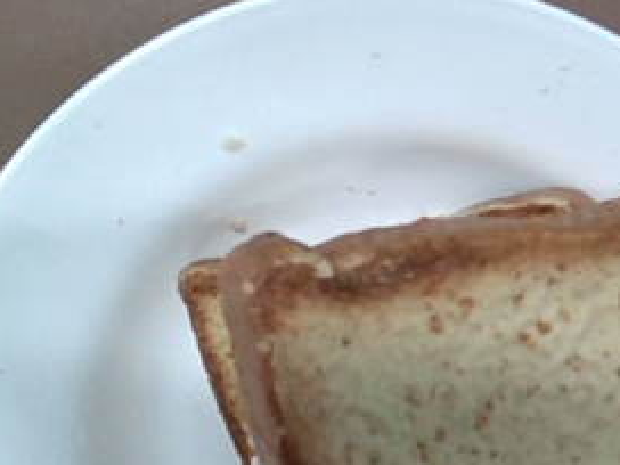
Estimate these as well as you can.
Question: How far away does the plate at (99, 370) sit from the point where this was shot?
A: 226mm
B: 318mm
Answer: A: 226mm

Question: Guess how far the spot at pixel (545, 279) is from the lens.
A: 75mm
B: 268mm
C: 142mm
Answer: C: 142mm

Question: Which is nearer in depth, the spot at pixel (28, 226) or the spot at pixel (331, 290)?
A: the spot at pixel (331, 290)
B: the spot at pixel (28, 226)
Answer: A: the spot at pixel (331, 290)

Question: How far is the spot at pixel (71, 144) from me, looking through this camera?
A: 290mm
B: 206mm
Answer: B: 206mm

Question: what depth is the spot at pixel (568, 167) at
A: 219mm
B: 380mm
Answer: A: 219mm

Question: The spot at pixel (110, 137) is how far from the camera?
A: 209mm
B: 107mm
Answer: A: 209mm

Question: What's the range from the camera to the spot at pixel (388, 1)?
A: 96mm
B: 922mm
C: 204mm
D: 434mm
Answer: C: 204mm

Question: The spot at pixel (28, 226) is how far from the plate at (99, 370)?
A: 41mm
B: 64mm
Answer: A: 41mm

